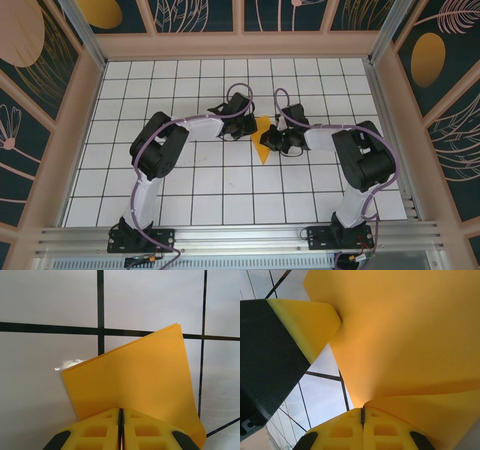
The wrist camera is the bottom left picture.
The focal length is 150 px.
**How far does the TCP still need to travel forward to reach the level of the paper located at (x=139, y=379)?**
0.017m

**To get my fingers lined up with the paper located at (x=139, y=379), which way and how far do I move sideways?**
right: 0.012m

